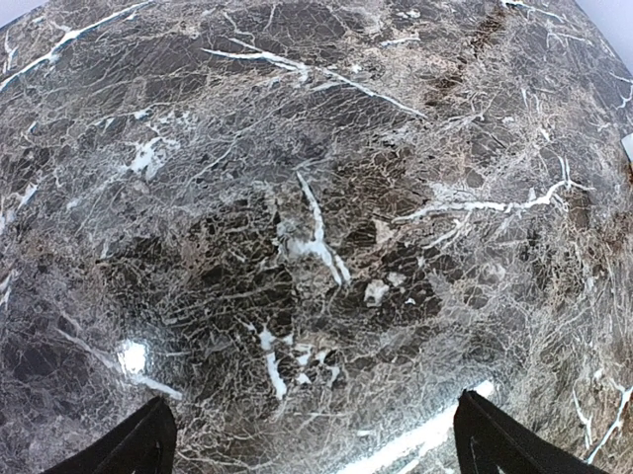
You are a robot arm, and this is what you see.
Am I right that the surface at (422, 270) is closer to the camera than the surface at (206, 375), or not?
nope
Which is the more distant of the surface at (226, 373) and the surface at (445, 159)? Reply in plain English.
The surface at (445, 159), I'd say.
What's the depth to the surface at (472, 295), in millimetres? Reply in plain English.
Looks like 198 mm.
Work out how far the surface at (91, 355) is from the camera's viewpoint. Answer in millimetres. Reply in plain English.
About 157 mm.
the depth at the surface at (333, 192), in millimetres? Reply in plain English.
It's about 201 mm away.
